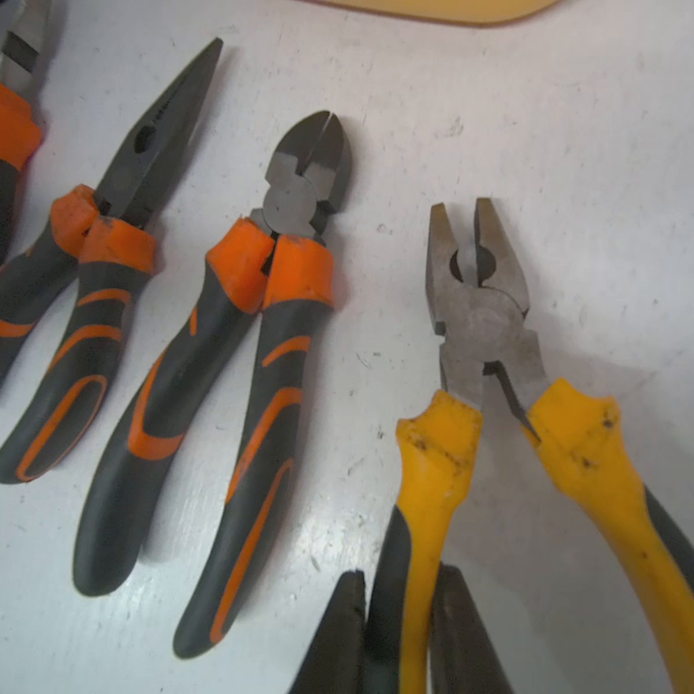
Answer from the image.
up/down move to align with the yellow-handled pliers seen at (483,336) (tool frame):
up: 47 mm
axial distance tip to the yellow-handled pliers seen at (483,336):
31 mm
